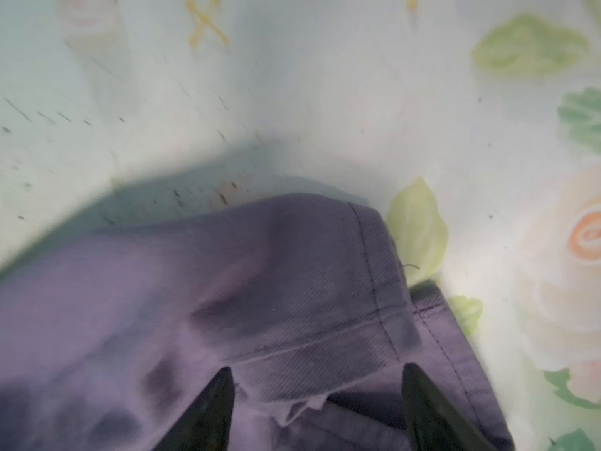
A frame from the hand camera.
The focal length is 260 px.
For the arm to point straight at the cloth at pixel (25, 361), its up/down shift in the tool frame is 0.056 m down.
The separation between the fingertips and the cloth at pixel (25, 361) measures 0.194 m.
